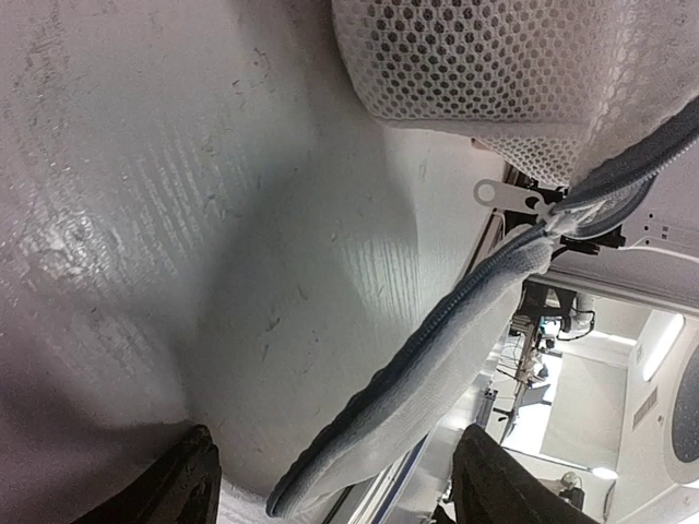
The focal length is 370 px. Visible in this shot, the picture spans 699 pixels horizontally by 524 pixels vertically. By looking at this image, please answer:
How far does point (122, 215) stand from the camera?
6.5 cm

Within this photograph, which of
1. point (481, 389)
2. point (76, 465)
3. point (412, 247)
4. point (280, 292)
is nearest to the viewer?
point (76, 465)

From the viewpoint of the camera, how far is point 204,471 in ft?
0.276

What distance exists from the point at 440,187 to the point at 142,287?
7.37 inches

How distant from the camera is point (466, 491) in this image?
0.273 feet

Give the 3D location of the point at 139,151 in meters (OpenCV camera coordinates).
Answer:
(-0.040, -0.021, 0.065)

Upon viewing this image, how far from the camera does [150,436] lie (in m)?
0.078

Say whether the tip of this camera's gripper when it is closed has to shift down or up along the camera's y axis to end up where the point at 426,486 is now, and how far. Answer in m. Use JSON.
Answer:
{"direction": "down", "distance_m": 0.252}

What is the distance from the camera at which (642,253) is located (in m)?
0.561

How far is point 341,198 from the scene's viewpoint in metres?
0.130

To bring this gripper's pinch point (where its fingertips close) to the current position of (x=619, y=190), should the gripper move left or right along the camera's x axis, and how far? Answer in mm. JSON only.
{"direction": "right", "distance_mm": 67}

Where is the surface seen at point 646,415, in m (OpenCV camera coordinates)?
(3.787, 1.971, 3.244)

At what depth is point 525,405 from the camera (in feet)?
8.163

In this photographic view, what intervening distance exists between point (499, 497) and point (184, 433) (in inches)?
3.19

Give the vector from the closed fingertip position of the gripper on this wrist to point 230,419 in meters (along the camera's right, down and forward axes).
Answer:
(-0.032, -0.003, 0.010)

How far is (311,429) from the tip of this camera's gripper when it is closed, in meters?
0.058

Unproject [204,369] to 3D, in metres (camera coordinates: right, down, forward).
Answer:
(-0.036, 0.030, 0.091)

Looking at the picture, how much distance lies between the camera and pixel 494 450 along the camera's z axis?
7.6 cm

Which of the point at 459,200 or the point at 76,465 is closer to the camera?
the point at 76,465

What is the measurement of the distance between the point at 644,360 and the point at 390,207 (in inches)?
219.90

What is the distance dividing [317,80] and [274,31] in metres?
0.023

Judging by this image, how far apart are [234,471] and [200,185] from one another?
0.093 metres

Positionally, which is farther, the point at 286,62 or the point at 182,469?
the point at 286,62

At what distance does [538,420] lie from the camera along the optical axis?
13.637 feet

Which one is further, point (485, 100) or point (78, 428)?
point (485, 100)

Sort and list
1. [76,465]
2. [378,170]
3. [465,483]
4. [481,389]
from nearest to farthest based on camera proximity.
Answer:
1. [76,465]
2. [465,483]
3. [378,170]
4. [481,389]

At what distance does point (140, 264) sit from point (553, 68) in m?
0.107
